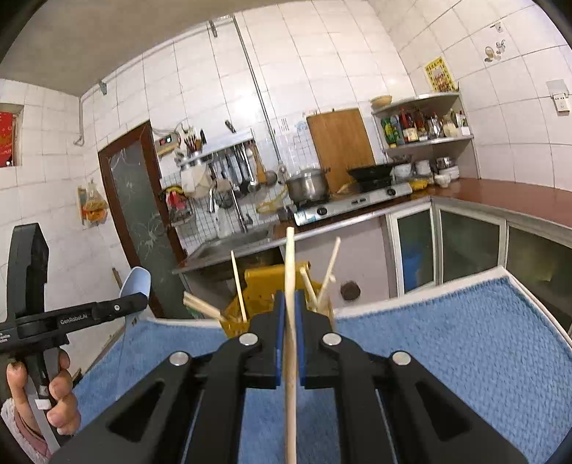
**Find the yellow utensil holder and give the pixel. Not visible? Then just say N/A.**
(266, 286)

